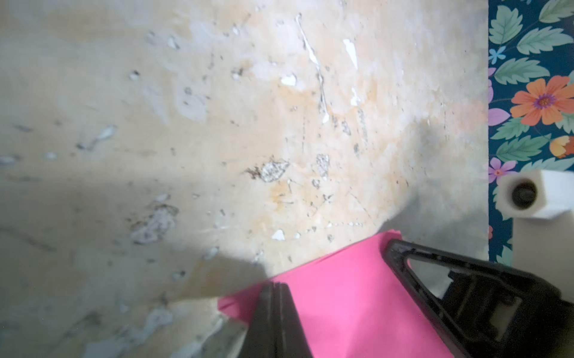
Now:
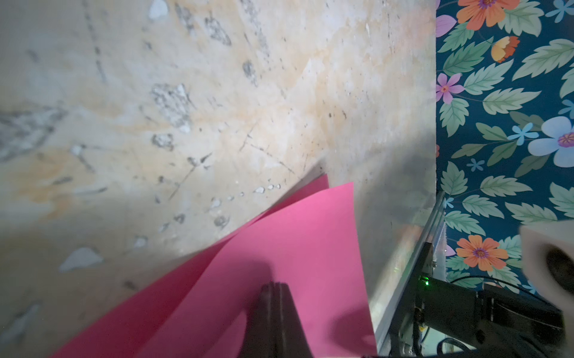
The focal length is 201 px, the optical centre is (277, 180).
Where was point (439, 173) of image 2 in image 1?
[492, 254]
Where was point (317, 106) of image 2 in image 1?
[389, 174]
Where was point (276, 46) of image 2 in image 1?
[371, 136]
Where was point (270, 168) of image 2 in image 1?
[358, 210]
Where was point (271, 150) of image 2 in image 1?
[361, 199]
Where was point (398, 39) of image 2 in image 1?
[452, 129]
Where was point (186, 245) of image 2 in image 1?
[314, 246]
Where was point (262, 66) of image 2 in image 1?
[363, 147]
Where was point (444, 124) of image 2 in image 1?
[497, 207]
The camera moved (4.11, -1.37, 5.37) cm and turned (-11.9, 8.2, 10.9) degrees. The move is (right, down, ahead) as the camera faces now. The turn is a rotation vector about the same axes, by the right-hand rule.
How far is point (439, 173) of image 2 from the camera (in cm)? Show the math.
Match in image 1: (492, 254)
Lens distortion: small
Corrected for the turn = (492, 254) rotated by (11.9, -8.2, -10.9) degrees = (438, 171)
Disparity in y = 171 − 173 = -2 px, too small to triangulate
Estimated depth ≈ 51.0 cm
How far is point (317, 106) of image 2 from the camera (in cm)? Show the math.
Match in image 1: (389, 174)
Lens distortion: small
Corrected for the turn = (389, 174) rotated by (11.9, -8.2, -10.9) degrees = (350, 115)
Disparity in x = 350 − 317 = 33 px
Pixels from centre = 350 − 277 = 73 px
Depth = (focal length × move right − pixels from centre × move ahead) ÷ disparity = (201 × 4.11 − 73 × 5.37) ÷ 33 = (826.11 − 392.01) ÷ 33 = 434.1 ÷ 33 = 13.2 cm
